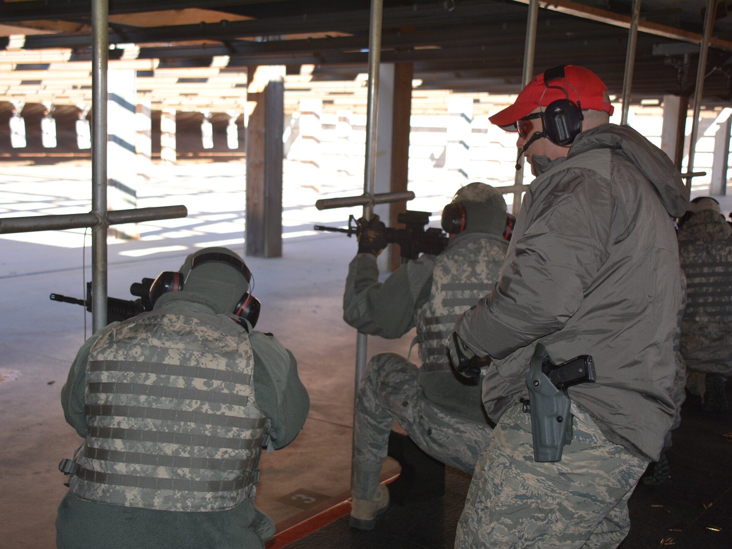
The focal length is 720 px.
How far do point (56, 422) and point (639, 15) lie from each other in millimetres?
4120

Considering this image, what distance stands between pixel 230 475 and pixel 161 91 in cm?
1186

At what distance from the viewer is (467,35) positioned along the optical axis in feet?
18.4

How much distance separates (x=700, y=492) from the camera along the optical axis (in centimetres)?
323

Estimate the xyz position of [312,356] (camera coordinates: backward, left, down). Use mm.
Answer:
(-5033, 374, 577)

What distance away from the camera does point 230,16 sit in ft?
20.1

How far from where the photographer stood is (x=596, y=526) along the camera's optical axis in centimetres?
171

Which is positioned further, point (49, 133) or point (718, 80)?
point (49, 133)

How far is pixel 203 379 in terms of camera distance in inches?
62.4

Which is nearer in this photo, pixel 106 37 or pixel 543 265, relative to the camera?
pixel 543 265

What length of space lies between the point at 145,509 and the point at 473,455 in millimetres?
1153

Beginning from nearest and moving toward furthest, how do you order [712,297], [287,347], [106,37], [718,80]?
1. [106,37]
2. [712,297]
3. [287,347]
4. [718,80]

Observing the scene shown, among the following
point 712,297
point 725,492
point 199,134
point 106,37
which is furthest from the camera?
point 199,134

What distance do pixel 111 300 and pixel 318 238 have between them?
8428 mm

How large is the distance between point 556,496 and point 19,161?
21.7m

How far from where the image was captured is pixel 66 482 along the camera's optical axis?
1.71 meters

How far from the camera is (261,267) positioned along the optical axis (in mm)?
8183

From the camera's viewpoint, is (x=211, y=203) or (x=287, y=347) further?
(x=211, y=203)

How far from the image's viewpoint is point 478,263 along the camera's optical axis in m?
2.54

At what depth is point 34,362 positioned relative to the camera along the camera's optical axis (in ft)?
15.1

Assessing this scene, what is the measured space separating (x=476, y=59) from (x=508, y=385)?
19.6ft

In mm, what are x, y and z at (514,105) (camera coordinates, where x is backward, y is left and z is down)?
(-1845, -379, -432)

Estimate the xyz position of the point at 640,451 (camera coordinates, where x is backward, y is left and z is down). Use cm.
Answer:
(-161, -61, 39)
